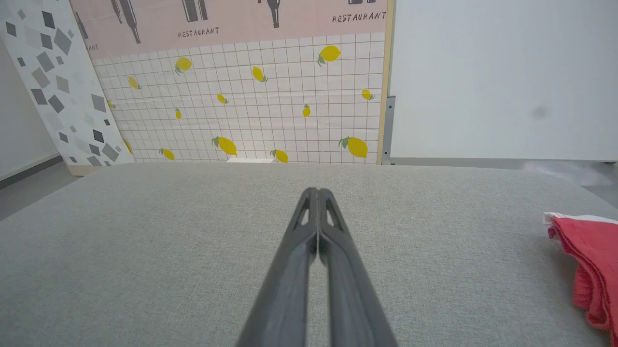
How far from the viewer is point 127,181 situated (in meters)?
0.484

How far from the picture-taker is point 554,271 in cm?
23.5

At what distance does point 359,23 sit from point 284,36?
26.1 centimetres

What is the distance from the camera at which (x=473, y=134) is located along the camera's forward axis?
103.7 centimetres

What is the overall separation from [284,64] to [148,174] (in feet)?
1.986

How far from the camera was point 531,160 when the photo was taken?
1049mm

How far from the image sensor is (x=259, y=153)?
1079mm

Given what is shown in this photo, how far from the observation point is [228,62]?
0.911 metres

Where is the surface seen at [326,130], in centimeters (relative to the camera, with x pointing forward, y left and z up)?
(96.7, -6.7, 17.2)

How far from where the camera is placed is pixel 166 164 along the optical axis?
0.558m

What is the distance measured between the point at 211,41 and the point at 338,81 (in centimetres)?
50.2

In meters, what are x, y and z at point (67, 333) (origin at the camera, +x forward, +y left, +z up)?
(0.217, 0.236, -0.157)

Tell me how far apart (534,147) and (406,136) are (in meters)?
0.544

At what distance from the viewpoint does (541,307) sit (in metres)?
0.205

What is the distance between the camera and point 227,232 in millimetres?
314

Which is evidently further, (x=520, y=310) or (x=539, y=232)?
(x=539, y=232)

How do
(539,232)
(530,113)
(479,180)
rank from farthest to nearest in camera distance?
(530,113), (479,180), (539,232)

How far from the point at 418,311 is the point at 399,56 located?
3.211 ft

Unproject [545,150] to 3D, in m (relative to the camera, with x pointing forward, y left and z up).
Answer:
(1.012, -1.031, 0.100)

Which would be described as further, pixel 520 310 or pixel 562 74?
pixel 562 74

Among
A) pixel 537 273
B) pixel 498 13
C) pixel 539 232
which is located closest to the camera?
pixel 537 273

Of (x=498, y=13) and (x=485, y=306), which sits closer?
(x=485, y=306)

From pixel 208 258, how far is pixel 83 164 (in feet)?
5.233
